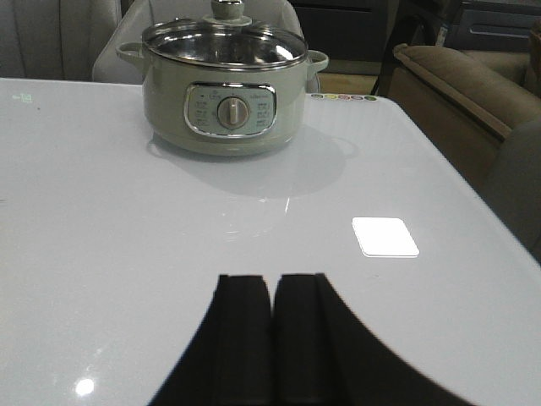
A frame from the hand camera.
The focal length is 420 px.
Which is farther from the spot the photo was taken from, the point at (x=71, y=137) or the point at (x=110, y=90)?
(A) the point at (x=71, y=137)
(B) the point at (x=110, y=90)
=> (B) the point at (x=110, y=90)
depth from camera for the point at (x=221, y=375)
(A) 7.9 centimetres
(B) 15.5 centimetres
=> (A) 7.9 centimetres
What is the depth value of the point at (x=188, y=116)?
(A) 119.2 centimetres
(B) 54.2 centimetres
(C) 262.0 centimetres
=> (B) 54.2 centimetres
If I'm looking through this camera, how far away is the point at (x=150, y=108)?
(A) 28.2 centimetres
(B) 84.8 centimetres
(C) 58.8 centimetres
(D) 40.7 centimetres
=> (C) 58.8 centimetres
